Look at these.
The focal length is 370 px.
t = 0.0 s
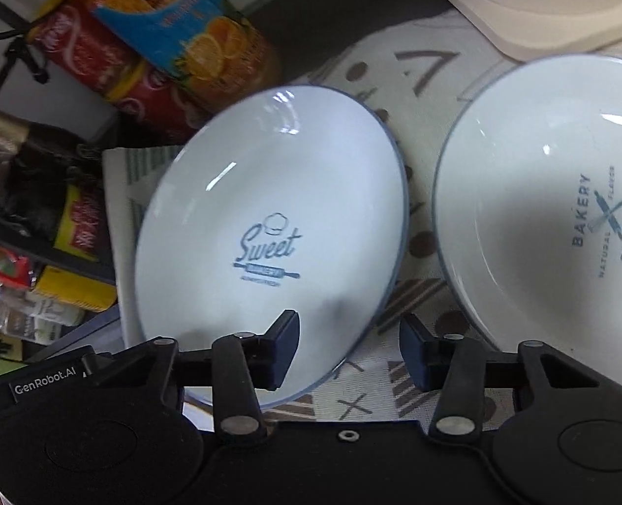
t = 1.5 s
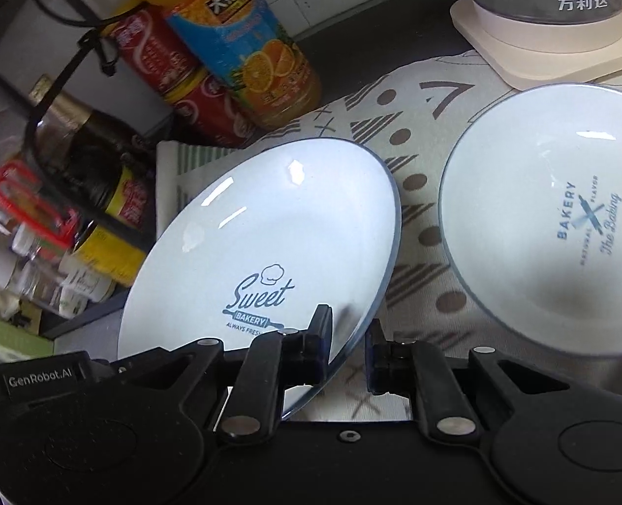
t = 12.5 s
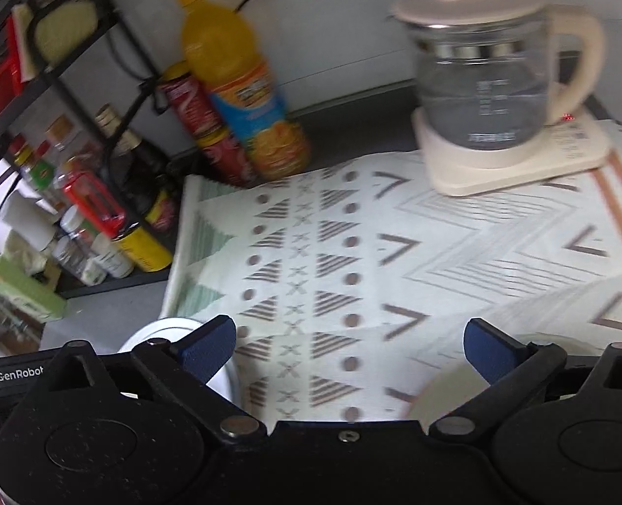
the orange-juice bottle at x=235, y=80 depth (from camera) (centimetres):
37.2
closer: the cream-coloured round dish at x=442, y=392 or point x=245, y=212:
cream-coloured round dish at x=442, y=392
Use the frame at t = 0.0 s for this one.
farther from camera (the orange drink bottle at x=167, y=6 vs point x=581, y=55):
orange drink bottle at x=167, y=6
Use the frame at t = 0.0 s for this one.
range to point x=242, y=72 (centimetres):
26.1
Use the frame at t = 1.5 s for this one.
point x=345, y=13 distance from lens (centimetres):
32.7
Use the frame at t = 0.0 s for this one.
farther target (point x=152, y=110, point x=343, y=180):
point x=152, y=110
